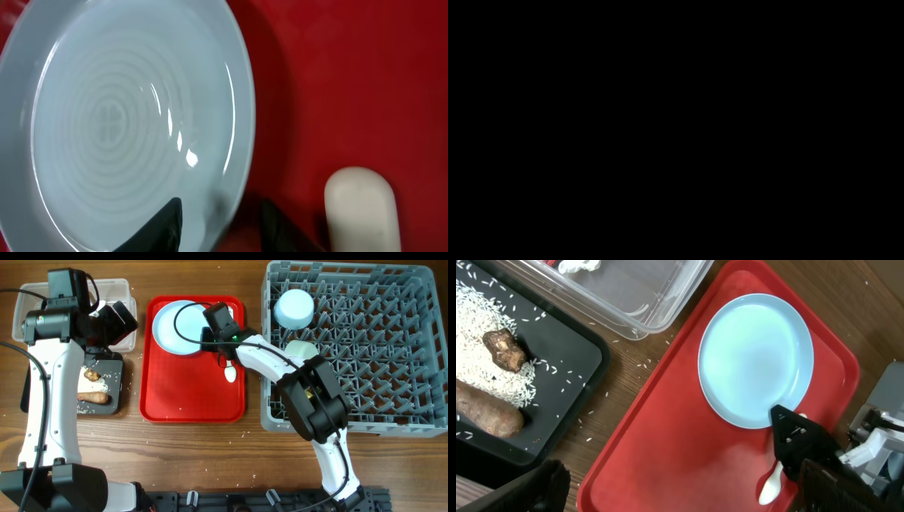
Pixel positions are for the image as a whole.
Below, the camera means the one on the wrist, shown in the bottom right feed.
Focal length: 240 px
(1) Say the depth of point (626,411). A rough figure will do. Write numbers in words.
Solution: thirty-one centimetres
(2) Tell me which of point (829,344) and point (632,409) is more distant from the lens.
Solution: point (829,344)
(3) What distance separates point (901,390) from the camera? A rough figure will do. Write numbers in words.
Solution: thirty-nine centimetres
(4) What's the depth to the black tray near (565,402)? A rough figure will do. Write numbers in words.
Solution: twenty-eight centimetres
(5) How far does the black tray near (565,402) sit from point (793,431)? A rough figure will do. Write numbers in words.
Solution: twenty-eight centimetres
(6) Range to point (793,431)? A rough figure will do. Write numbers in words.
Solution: thirty centimetres
